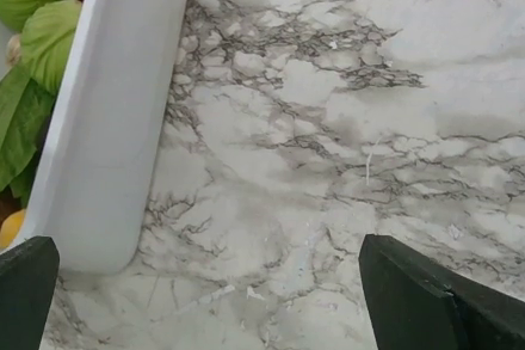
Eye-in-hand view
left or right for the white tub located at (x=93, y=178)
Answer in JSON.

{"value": "left"}

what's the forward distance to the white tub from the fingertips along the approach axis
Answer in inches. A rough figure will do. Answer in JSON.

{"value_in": 7}

